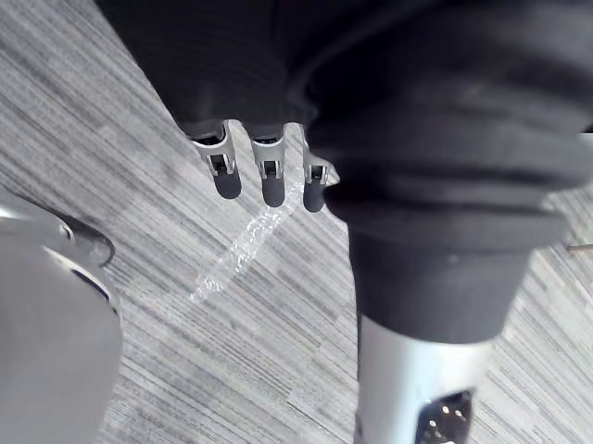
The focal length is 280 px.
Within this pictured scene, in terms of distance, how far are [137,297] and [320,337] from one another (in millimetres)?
341

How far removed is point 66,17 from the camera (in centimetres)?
47.1

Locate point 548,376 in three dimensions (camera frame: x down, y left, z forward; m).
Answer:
(0.429, -0.728, 0.828)

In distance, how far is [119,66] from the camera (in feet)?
1.618

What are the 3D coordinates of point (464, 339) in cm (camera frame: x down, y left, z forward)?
(2.5, -3.7, 6.4)

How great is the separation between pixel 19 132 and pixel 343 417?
77.1cm

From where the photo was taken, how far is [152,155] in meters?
0.494

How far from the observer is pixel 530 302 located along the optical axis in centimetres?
81.7

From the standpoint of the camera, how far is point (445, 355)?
6.5 cm

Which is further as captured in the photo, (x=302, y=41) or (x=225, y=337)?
(x=225, y=337)

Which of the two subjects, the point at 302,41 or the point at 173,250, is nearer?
the point at 302,41

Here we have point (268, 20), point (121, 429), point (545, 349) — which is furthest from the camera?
point (545, 349)

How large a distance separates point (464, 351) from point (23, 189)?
0.608 meters

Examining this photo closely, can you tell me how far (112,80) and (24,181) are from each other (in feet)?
0.727

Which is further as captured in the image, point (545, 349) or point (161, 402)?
point (545, 349)

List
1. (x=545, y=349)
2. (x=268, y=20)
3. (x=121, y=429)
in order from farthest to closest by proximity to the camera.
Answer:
(x=545, y=349) > (x=121, y=429) > (x=268, y=20)

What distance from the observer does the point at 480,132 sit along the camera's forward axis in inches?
2.01

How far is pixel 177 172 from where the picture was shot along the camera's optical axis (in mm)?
505

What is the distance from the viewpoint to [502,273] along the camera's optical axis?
2.42 inches

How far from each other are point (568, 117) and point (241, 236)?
19.94 inches

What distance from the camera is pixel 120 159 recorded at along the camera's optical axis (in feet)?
1.568

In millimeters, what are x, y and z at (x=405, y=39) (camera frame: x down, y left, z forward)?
(-35, -18, 50)

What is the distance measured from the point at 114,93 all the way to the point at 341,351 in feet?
2.122
